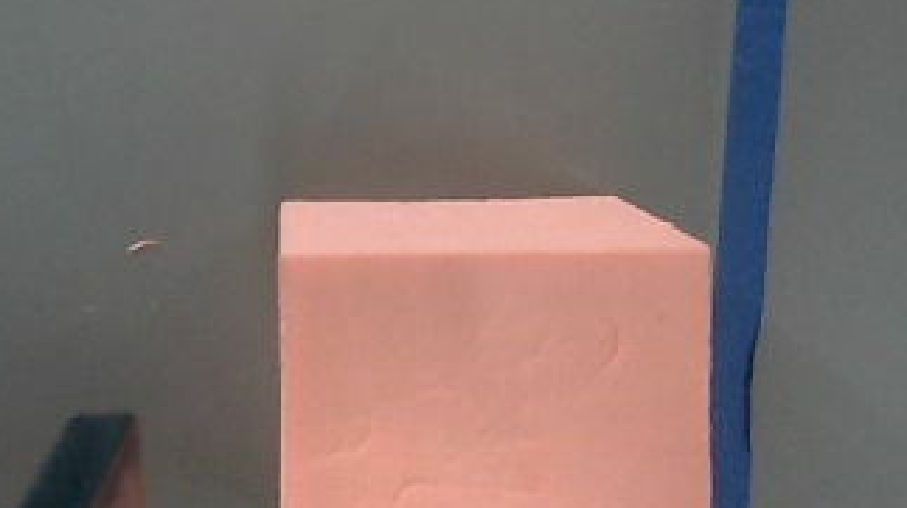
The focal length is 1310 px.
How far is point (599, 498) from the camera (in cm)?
18.4
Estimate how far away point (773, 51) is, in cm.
24.6
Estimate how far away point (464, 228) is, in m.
0.202
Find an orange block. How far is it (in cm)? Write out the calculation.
Location: (492, 363)
Edges: (281, 440), (708, 434)
Apparent span = sqrt((708 - 281)^2 + (440 - 434)^2) = 427 px
True span: about 6.0 cm
Depth = focal length * true span / apparent span = 1310 * 6.0 / 427 = 18.4 cm
